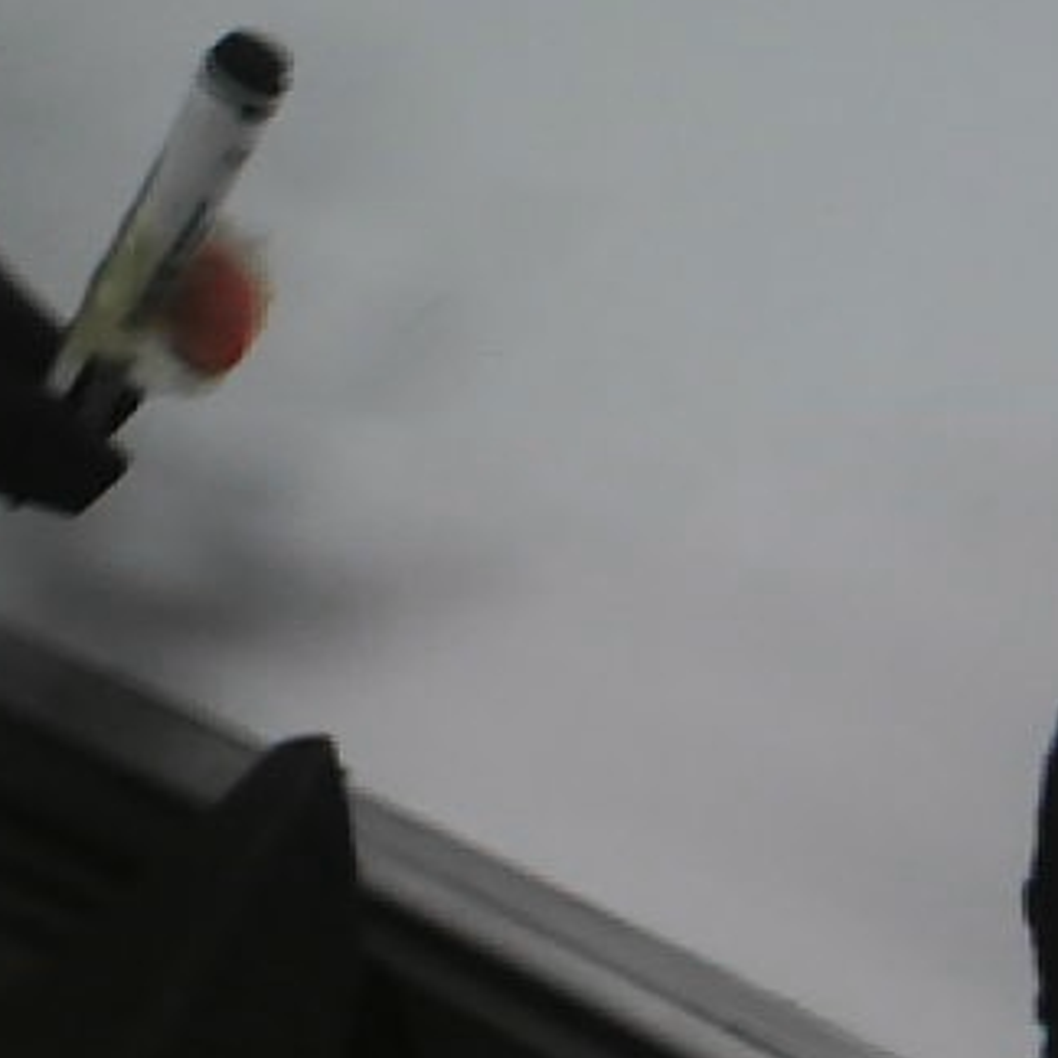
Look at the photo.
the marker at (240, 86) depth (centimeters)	31
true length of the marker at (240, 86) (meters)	0.08
